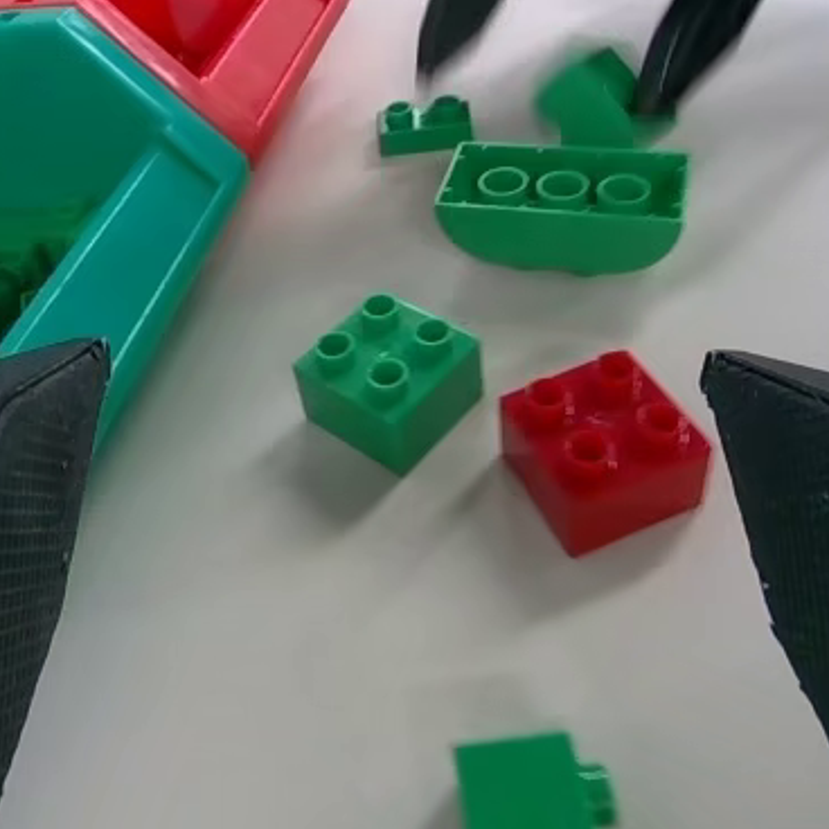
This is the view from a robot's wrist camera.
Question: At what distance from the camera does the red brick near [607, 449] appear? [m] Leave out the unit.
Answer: 0.175

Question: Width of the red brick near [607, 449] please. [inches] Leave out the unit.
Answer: 1.4

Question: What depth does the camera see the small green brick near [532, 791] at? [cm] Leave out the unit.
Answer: 13.8

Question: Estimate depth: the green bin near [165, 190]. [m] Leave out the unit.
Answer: 0.234

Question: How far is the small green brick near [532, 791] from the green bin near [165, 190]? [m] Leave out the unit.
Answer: 0.164

